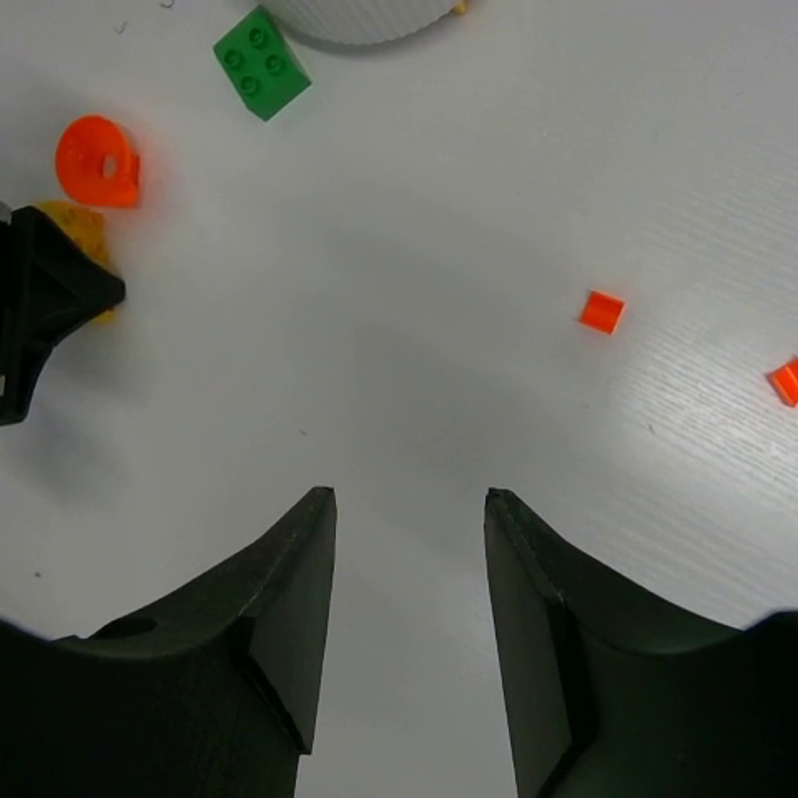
Prompt: Knock the tiny orange-red block at 795,381 into the green brick at 266,73: which way does the green brick at 266,73 go on camera, right or left?
Response: Left

Prompt: Suppose the picture were reflected as in a mirror. Where would the tiny orange-red block at 795,381 sit relative to the gripper, left or right?
Response: Left

Prompt: Sweeping a ruler's edge top-to-bottom across the picture, which object does it meet first, the green brick at 266,73 or the tiny orange-red block at 795,381?
Response: The green brick

